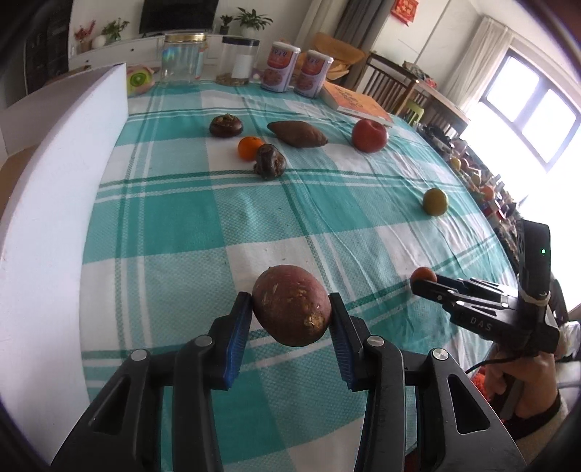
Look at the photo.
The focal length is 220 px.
How far would I have to move to get from the reddish sweet potato at [292, 309] to the spot at pixel [294, 232] in a straight line in inches?
5.2 inches

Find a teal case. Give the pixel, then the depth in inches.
No teal case in view

